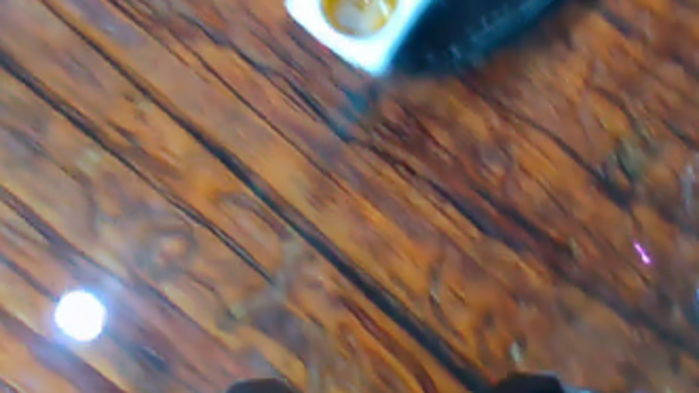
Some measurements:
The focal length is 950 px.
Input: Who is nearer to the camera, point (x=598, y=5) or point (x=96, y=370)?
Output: Point (x=598, y=5)
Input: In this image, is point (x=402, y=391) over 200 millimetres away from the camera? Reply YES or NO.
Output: YES
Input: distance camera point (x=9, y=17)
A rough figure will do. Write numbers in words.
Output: Three hundred eighty-nine millimetres
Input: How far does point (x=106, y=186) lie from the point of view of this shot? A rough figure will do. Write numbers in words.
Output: Four hundred one millimetres
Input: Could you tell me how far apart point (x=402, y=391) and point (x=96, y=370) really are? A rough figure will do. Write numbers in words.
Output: One hundred thirty millimetres
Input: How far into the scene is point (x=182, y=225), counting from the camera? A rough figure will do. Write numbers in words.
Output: Four hundred two millimetres
